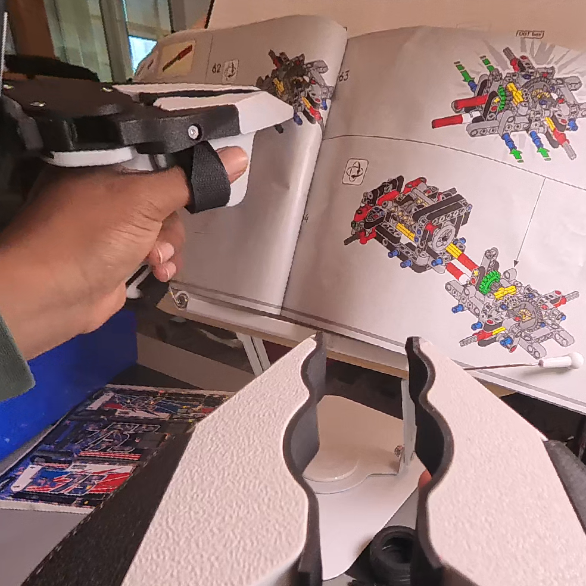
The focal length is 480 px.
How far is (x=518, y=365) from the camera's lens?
0.862ft

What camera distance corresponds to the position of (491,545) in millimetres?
62

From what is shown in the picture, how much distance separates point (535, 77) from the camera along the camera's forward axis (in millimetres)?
283

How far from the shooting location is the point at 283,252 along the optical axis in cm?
34.1

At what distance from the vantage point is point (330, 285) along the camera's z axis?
0.312 metres

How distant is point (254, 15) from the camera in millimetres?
410

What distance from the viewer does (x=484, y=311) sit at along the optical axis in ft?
0.893
